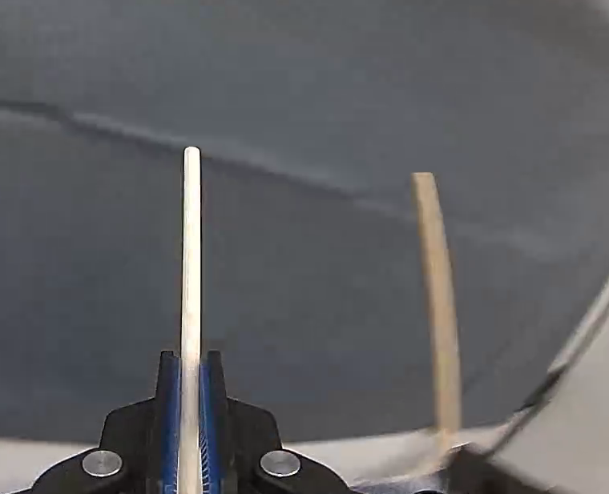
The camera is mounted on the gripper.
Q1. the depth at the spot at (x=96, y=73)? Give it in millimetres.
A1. 234 mm

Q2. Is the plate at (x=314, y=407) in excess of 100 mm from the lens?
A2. Plate not found

